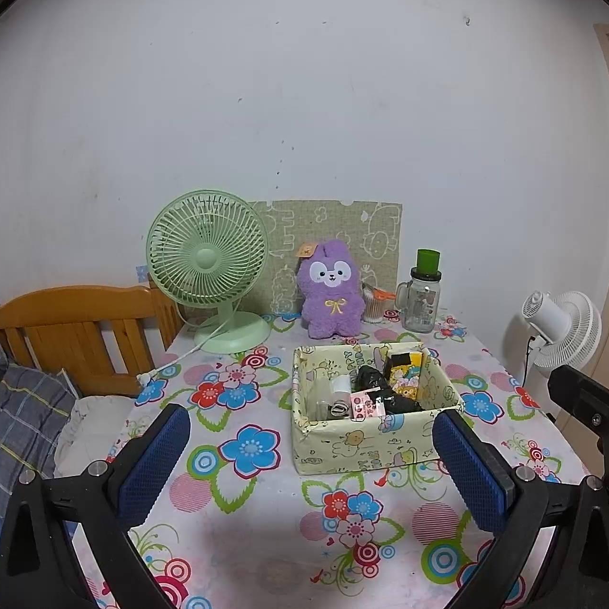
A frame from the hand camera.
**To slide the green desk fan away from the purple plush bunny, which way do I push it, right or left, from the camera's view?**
left

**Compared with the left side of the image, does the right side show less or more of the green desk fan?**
less

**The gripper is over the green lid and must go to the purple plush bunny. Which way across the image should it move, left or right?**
left

